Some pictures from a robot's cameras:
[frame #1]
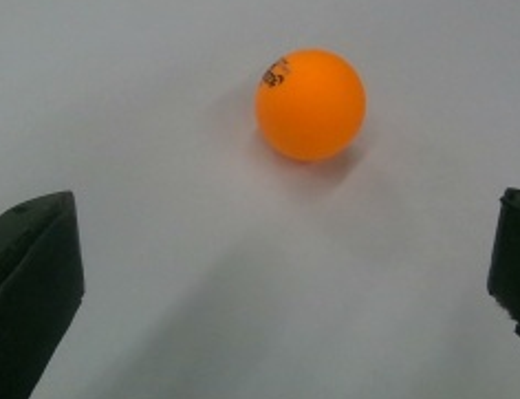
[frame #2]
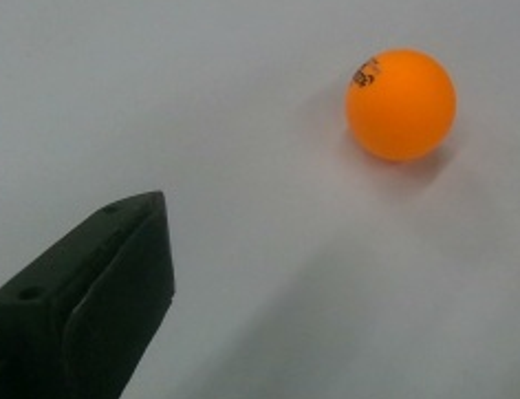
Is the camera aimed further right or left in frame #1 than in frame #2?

right

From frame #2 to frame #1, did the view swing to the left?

no

